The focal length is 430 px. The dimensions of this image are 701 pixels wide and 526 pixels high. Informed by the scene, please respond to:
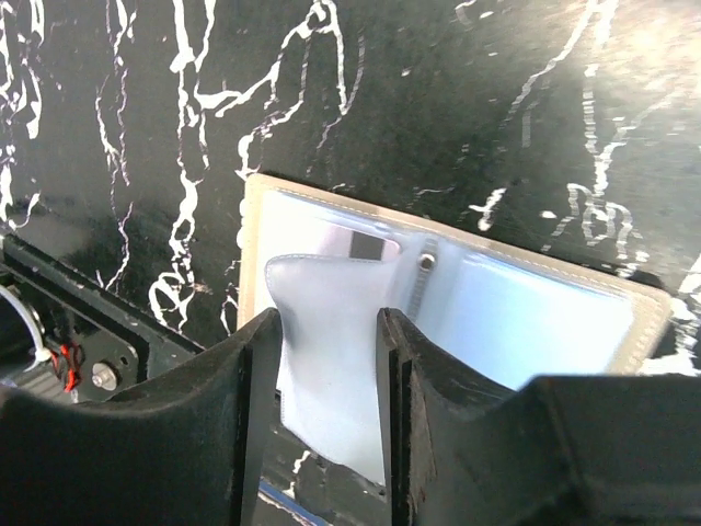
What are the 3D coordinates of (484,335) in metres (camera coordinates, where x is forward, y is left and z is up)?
(0.162, -0.050, -0.026)

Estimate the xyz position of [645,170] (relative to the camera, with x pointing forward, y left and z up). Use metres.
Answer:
(0.129, -0.089, 0.029)

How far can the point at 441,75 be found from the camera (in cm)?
14.2

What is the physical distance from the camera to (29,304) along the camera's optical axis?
10.41 inches

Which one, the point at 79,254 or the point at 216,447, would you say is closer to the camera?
the point at 216,447

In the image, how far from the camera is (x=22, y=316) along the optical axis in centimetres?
26.1

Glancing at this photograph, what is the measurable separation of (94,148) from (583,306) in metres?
0.23

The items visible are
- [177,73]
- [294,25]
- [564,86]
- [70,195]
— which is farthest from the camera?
[70,195]

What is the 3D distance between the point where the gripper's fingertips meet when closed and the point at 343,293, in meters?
0.01

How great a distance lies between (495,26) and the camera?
131mm

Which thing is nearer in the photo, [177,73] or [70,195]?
[177,73]

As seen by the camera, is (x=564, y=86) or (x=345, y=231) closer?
(x=564, y=86)

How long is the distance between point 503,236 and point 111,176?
0.627 feet

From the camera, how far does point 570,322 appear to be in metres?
0.15

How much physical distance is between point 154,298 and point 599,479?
24.1cm

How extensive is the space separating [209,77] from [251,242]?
0.232ft

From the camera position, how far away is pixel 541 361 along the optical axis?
156mm

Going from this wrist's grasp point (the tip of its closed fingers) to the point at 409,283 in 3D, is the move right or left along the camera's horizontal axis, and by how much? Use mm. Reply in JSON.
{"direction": "right", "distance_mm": 30}

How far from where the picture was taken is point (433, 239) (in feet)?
0.52

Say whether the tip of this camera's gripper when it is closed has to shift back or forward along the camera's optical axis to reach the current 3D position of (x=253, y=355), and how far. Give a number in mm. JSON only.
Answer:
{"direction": "back", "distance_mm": 47}

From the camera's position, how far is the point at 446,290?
163mm

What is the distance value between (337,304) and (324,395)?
1.48 inches

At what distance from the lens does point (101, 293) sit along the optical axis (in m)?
0.26

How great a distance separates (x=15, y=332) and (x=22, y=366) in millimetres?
24

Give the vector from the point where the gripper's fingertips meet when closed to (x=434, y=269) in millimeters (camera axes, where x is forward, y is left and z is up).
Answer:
(13, -39, 16)

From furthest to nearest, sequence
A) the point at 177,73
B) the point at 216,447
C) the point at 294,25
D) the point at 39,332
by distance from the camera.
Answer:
the point at 39,332 > the point at 177,73 > the point at 294,25 > the point at 216,447

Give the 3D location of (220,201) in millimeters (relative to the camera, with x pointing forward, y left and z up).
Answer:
(195, 59, 30)
